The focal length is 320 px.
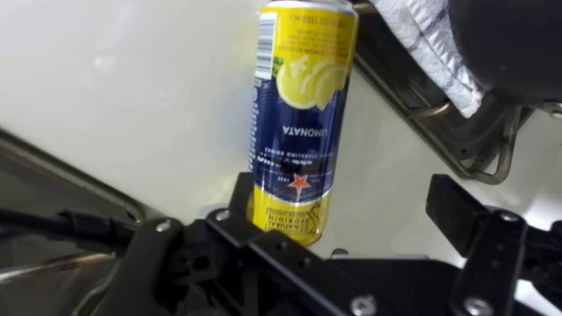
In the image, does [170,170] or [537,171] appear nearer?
[170,170]

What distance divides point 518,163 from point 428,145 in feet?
0.391

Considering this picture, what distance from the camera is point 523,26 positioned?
0.565ft

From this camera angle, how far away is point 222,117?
0.740ft

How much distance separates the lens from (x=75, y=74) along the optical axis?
19.2 centimetres

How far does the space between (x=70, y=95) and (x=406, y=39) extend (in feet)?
0.699

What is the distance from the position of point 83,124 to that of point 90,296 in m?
0.127

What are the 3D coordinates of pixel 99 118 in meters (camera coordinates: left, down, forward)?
(0.115, -0.026, 0.203)

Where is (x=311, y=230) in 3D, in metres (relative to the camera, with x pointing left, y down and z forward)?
(-0.019, 0.046, 0.209)

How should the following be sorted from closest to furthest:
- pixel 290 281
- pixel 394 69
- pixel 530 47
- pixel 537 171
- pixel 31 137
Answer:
pixel 290 281 < pixel 530 47 < pixel 31 137 < pixel 394 69 < pixel 537 171

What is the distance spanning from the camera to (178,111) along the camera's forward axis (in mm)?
216

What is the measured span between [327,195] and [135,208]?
13.4 centimetres

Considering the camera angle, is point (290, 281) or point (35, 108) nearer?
point (290, 281)

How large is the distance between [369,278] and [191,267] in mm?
53

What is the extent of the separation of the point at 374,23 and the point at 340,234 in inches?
6.90

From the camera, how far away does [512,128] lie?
0.985 ft

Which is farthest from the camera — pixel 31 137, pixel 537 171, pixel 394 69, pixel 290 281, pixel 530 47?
pixel 537 171

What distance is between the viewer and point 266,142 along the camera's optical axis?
19.1cm

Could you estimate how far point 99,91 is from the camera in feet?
0.652

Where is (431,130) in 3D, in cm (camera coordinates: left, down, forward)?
(-12.9, -2.5, 27.9)

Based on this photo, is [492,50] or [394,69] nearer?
[492,50]

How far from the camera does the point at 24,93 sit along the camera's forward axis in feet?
0.616

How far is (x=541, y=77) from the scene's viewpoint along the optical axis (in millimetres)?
180
